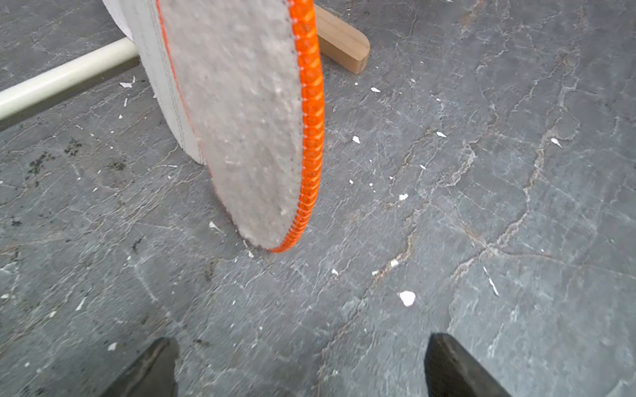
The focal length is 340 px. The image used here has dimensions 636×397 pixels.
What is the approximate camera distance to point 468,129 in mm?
233

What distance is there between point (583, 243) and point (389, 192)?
10.8 centimetres

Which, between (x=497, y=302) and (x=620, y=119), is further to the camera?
(x=620, y=119)

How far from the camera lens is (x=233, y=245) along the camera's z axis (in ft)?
0.576

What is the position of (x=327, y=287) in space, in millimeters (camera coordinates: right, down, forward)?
(4, 40, 169)

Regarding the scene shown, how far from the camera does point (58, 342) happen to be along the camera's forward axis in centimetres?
14.6

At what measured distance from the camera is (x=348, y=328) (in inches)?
6.32

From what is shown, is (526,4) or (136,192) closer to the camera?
(136,192)

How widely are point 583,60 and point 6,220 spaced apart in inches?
16.59

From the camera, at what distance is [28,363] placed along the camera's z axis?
14.1 centimetres

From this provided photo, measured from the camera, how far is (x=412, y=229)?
0.623 ft

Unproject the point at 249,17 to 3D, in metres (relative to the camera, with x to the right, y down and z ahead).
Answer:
(-0.017, -0.043, 0.081)

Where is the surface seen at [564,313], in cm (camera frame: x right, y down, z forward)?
(11.9, 5.2, 17.4)

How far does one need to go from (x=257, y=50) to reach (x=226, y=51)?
15 millimetres

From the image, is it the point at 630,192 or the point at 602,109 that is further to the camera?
the point at 602,109

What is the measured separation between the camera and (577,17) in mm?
325

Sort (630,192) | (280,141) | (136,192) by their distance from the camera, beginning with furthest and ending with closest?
(630,192), (136,192), (280,141)

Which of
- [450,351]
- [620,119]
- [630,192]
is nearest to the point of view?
[450,351]

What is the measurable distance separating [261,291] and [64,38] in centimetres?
25.0

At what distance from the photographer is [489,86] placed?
259 millimetres

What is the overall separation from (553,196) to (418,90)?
0.108m

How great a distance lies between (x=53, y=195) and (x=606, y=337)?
0.289 meters

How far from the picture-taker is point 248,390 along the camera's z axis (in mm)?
144
